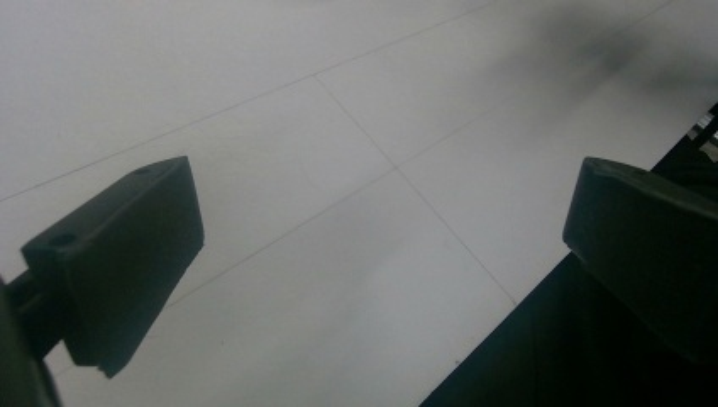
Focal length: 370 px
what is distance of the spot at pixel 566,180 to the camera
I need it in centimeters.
The depth is 26.0 cm.
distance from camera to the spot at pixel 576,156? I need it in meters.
Estimated at 0.273 m.
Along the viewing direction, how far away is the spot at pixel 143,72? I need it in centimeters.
Around 23.6 cm.
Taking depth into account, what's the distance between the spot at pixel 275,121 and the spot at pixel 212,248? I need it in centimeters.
Roughly 9.2 cm in a straight line.
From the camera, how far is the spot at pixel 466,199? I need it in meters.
That's 0.237 m.
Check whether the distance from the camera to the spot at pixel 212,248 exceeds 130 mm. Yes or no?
yes
